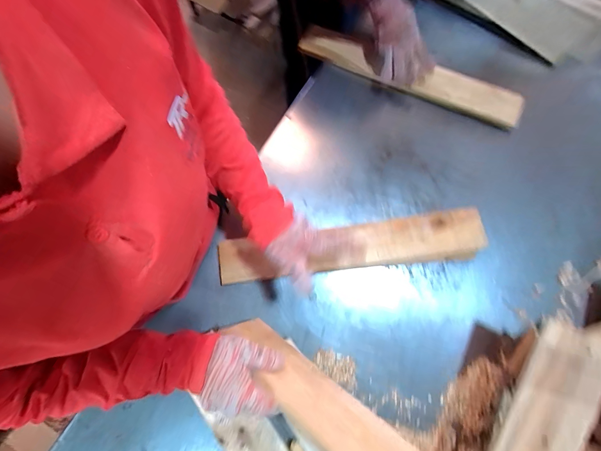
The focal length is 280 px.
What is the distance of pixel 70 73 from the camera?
0.169 m

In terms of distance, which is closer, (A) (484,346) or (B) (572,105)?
(A) (484,346)

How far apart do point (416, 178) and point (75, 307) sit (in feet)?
1.908

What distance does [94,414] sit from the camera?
492 millimetres

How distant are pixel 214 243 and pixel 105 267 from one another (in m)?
0.343

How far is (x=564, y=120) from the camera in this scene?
564mm

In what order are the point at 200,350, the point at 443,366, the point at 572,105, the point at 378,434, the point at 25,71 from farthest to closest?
the point at 572,105 → the point at 443,366 → the point at 200,350 → the point at 378,434 → the point at 25,71

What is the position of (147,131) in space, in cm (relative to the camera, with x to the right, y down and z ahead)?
(-11.4, -7.0, 21.3)

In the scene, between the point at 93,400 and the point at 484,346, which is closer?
the point at 93,400

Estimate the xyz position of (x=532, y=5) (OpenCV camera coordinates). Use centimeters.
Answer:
(52.3, -49.6, 63.0)

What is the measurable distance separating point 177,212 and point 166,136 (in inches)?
2.50

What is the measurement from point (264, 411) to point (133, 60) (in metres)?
0.353

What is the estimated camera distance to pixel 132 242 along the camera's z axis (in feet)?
0.754

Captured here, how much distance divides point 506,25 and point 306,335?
0.820 meters

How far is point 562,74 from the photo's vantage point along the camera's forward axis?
0.624m

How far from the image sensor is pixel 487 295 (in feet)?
1.773

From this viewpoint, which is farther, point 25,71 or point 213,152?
point 213,152

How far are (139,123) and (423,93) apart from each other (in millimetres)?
604

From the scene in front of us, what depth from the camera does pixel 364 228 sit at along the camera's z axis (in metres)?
0.536

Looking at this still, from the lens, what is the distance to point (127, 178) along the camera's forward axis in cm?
21.3

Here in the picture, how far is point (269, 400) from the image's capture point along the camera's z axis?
32.4 cm

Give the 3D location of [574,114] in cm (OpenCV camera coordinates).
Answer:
(55.0, -22.4, 56.4)

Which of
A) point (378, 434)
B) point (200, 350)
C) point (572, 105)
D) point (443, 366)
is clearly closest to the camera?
point (378, 434)
